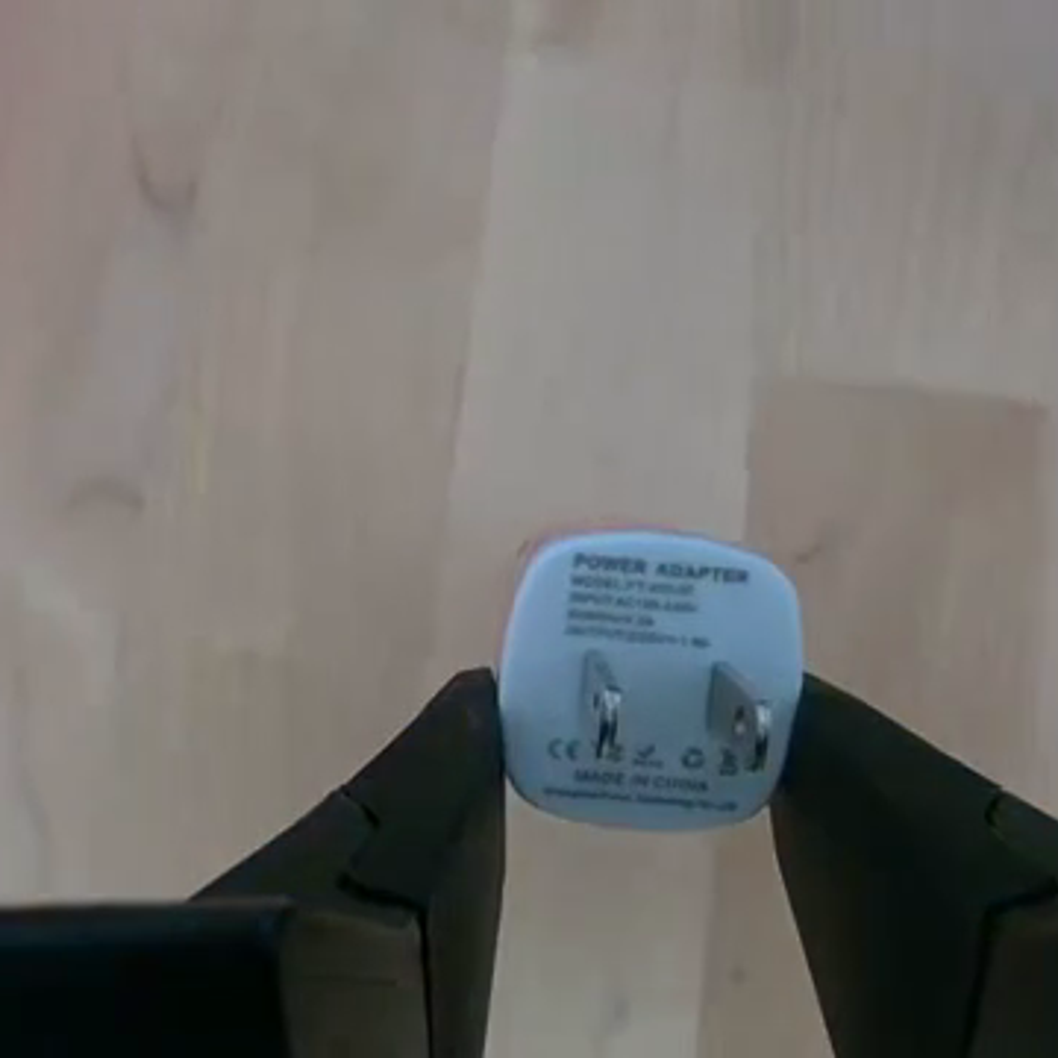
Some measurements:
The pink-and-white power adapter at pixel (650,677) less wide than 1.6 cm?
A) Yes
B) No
B)
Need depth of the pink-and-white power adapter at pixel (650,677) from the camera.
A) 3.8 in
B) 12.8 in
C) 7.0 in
A)
